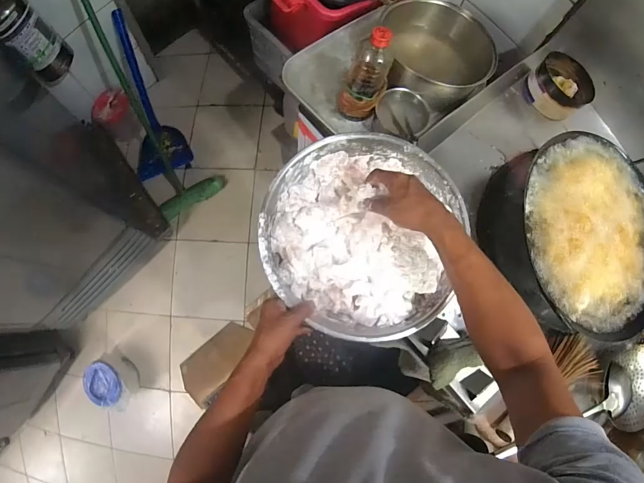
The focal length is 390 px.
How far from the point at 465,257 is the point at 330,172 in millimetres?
309

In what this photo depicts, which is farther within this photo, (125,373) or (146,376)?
(146,376)

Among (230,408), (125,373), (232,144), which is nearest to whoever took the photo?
(230,408)

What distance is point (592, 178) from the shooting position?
0.641 metres

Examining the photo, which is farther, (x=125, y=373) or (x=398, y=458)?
(x=125, y=373)

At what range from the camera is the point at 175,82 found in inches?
57.76

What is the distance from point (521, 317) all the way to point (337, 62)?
0.711 m

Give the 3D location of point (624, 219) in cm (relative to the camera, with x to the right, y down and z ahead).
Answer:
(63.7, -6.1, 62.8)

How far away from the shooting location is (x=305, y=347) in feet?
4.659

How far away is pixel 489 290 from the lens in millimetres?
423

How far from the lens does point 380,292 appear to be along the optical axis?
613 millimetres

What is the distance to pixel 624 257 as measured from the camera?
0.617 metres

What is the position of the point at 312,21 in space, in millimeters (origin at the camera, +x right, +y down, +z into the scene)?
(-40, -637, 977)

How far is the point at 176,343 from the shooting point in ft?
4.514

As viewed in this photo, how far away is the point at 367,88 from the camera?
0.724 meters

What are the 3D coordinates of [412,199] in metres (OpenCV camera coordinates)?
(0.123, -0.058, 0.515)

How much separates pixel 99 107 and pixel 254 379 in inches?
51.06

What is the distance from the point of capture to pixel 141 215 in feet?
4.170

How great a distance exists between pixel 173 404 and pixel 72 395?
475mm

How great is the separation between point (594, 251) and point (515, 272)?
0.174 meters

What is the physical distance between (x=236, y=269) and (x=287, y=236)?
2.861 ft

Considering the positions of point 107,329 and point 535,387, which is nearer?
point 535,387

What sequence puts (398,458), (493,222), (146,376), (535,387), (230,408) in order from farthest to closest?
(146,376) → (493,222) → (230,408) → (535,387) → (398,458)
